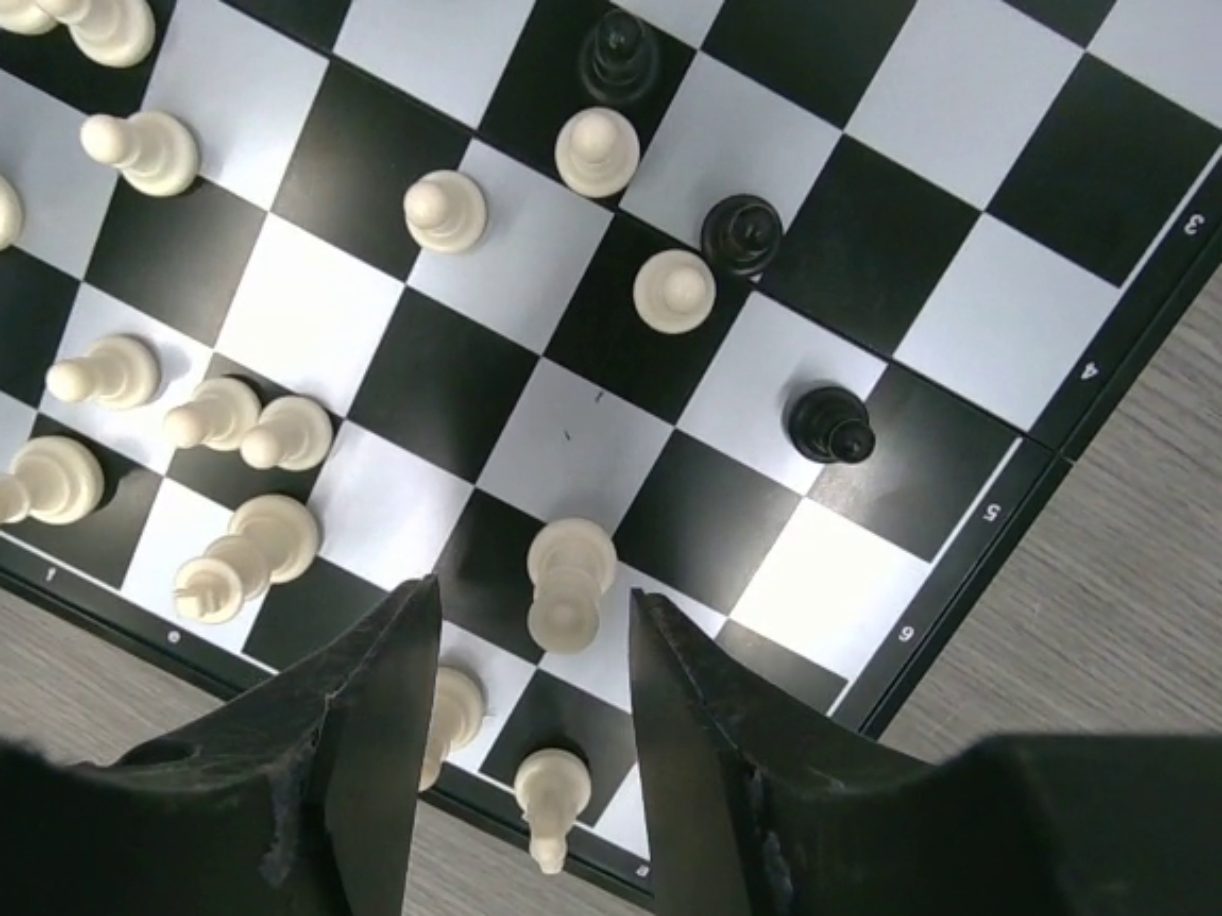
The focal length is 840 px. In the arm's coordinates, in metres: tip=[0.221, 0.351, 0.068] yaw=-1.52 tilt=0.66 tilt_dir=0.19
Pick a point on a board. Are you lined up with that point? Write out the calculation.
Board: pixel (564, 436)
Where the gripper would land if it went straight down: (530, 606)
Gap right in the image ~ 0.003 m
Gap up in the image ~ 0.027 m
Image right, in the arm's axes = (cos(yaw), sin(yaw)) = (cos(-1.52), sin(-1.52)) = (0.051, -0.999)
Image up, in the arm's axes = (-sin(yaw), cos(yaw)) = (0.999, 0.051)
Move = gap right * image right + gap up * image up = 0.003 * (0.051, -0.999) + 0.027 * (0.999, 0.051) = (0.027, -0.002) m
Target = tip + move = (0.221, 0.351) + (0.027, -0.002) = (0.248, 0.349) m
Length of the move = sqrt(0.027**2 + (-0.002)**2) = 0.027 m
Lined up (within 0.02 m)? 0.027 >= 0.02, so no
